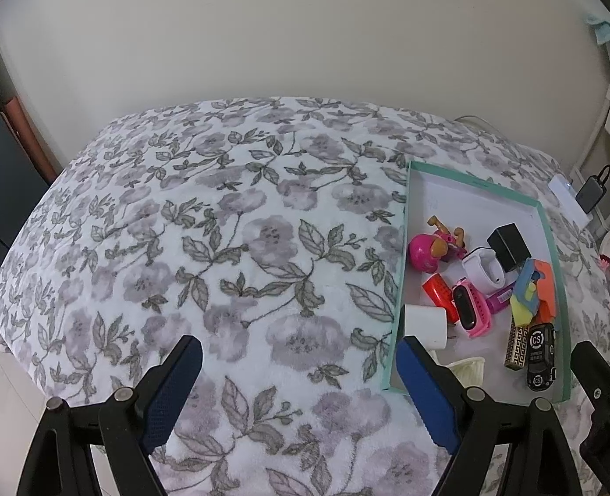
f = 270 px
[request] Is pixel [437, 122] at a shallower depth than the flowered blanket @ [193, 245]?
[reply] no
[request] Is the gap between the camera and pixel [409, 251] smaller than 10 cm?
[reply] no
[request] Given pixel [162, 275] and pixel [434, 258], return the one closer to the camera.
[reply] pixel [434, 258]
[request] What is the direct line distance between pixel [409, 251] and the flowered blanket @ [193, 245]?
[reply] 25.3 cm
[request] Which is the far one, pixel [111, 156] or pixel [345, 345]?
[reply] pixel [111, 156]
[request] Looking at this photo, what's the depth of pixel [295, 112]?
[reply] 49.1 cm
[request] How far is pixel [162, 275] from pixel [437, 122]?
[reply] 55.7 cm
